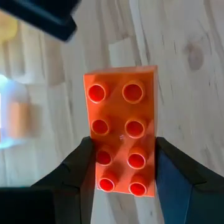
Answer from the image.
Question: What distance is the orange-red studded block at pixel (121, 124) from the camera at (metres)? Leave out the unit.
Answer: 0.092

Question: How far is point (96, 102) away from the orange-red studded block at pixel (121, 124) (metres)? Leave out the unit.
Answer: 0.015

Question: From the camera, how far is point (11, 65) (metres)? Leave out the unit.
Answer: 0.402

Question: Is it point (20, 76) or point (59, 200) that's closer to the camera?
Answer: point (59, 200)

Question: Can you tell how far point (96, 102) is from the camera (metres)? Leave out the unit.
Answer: 0.090

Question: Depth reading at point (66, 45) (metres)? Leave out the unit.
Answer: 0.339

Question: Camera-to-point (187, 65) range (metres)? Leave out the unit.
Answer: 0.248

